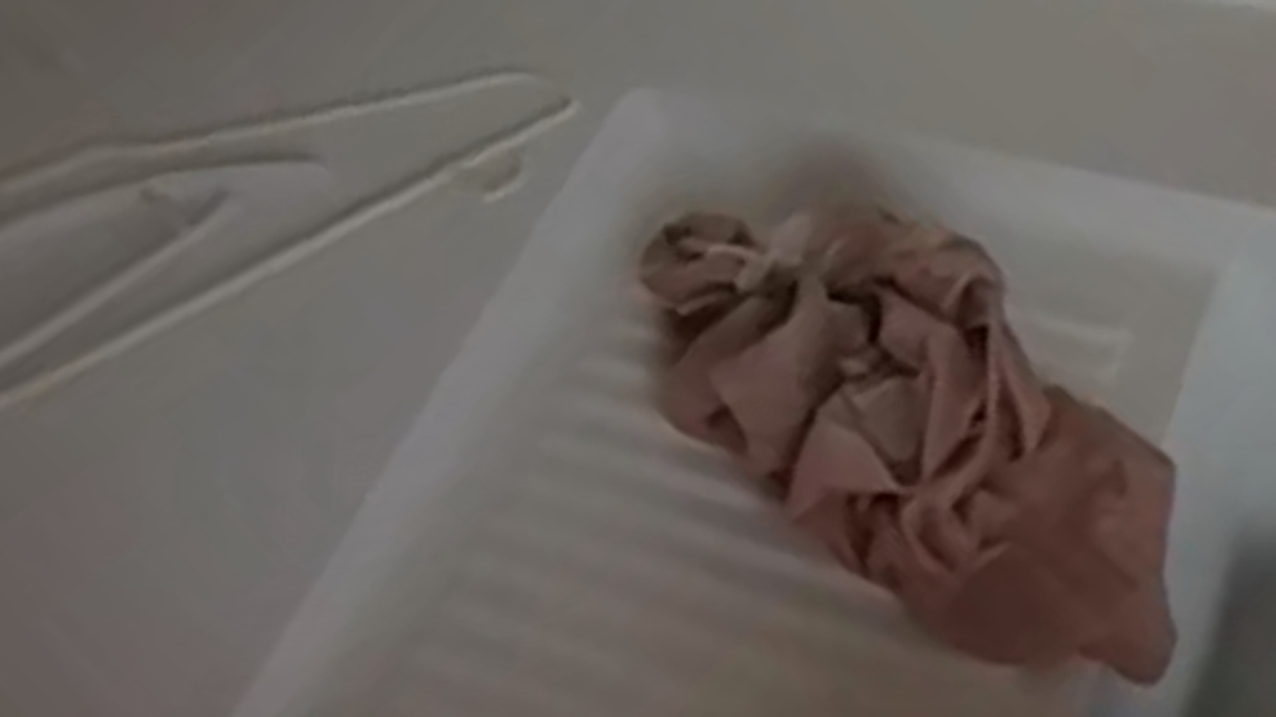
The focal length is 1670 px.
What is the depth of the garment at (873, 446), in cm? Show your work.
Endpoints: (657, 233), (1170, 659)
Physical size ≈ 22.6 cm
Apparent size = √((1170 - 657)² + (659 - 233)²) = 667 px
Depth = focal length × physical size / apparent size = 1670 × 22.6 / 667 = 56.6 cm
